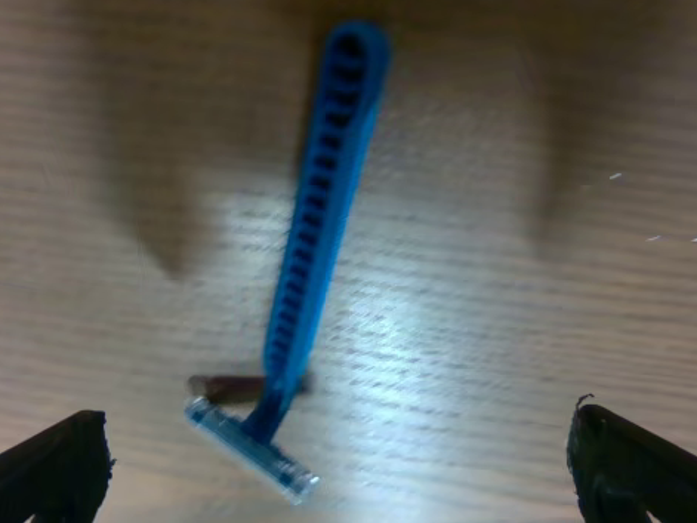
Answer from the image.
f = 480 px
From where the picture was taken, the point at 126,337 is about 132 mm away.
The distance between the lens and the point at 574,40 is 97 mm.
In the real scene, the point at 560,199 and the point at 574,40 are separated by 34 mm, point to point.
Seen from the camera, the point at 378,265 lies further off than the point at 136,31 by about 26 mm.
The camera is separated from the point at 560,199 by 113 mm.
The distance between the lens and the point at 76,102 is 102 mm.
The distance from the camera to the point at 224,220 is 115 mm.
